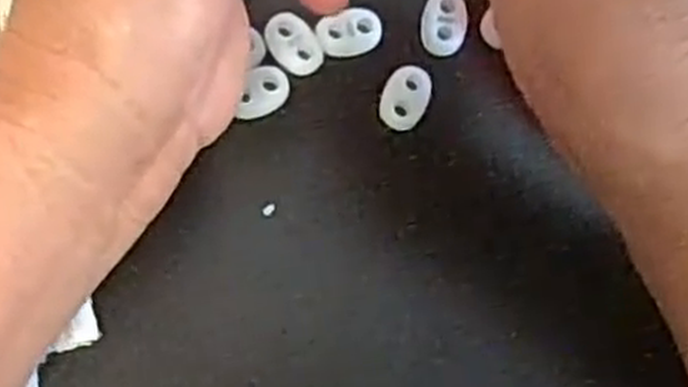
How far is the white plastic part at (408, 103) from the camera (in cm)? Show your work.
Edge pixels: (406, 65), (405, 132)
Physical span ~ 2.3 cm
Span in the image = sqrt((406 - 405)**2 + (132 - 65)**2) = 67 px
Focal length ~ 910 px
Depth = focal length * physical span / span in the image = 910 * 2.3 / 67 = 31.2 cm
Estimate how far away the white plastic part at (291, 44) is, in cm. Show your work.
Edge pixels: (271, 17), (315, 72)
Physical span ~ 2.4 cm
Span in the image = sqrt((315 - 271)**2 + (72 - 17)**2) = 70 px
Depth = focal length * physical span / span in the image = 910 * 2.4 / 70 = 31.2 cm
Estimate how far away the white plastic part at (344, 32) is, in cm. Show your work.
Edge pixels: (314, 30), (383, 30)
Physical span ~ 2.3 cm
Span in the image = 383 - 314 = 69 px
Depth = focal length * physical span / span in the image = 910 * 2.3 / 69 = 30.3 cm
